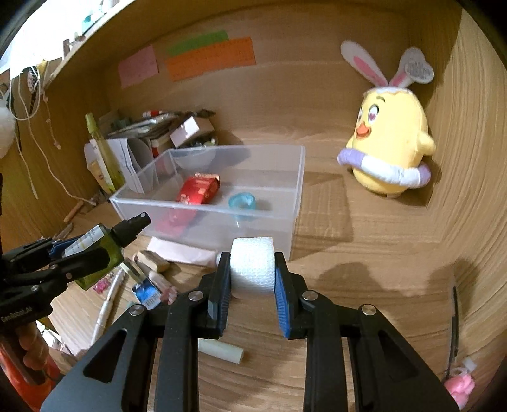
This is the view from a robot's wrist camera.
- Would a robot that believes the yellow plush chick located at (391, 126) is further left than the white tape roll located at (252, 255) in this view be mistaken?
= yes
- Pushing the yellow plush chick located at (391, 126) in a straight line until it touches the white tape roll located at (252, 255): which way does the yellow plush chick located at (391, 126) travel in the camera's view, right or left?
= left
